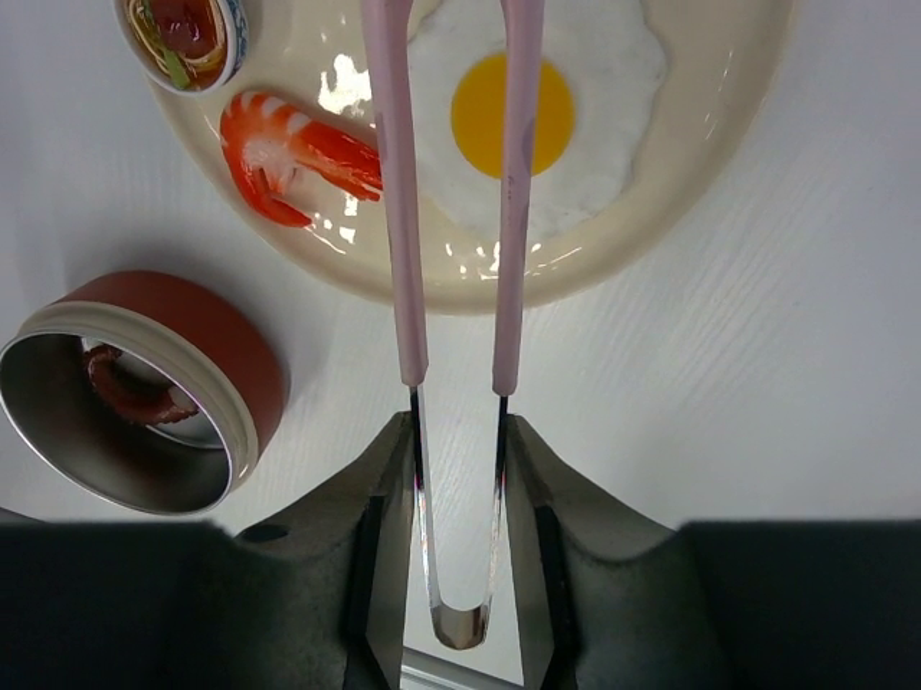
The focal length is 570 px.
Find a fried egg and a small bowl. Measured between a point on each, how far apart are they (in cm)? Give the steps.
Fried egg: pixel (602, 71), depth ≈ 17.0 cm
Small bowl: pixel (177, 331), depth ≈ 22.8 cm
Difference in the image plane ≈ 17.7 cm
Depth difference = 22.8 - 17.0 = 5.8 cm
Total distance = √(difference in the image plane² + depth difference²) = √(17.7² + 5.8²) = 18.6 cm
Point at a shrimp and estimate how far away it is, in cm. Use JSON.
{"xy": [269, 140], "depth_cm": 19.5}
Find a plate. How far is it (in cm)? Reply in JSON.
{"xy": [724, 43], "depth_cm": 16.6}
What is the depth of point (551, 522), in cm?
7.6
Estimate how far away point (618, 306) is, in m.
0.23
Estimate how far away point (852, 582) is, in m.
0.03
